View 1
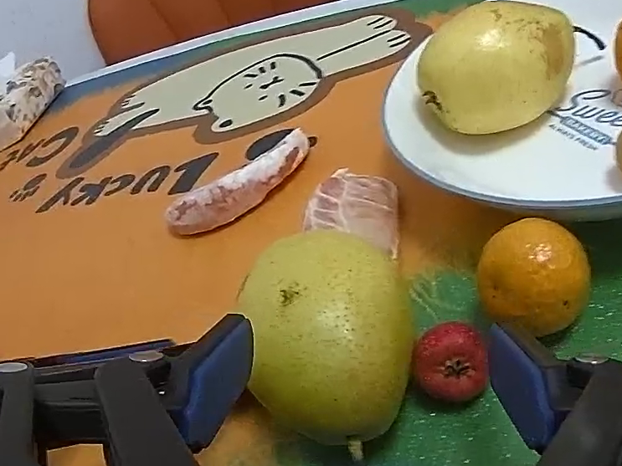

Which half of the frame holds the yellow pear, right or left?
right
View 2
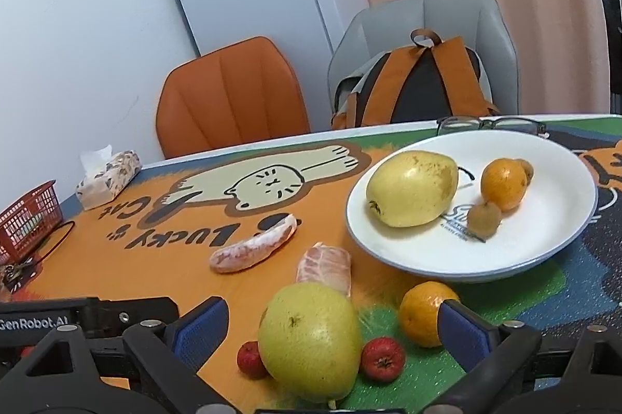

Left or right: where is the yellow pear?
right
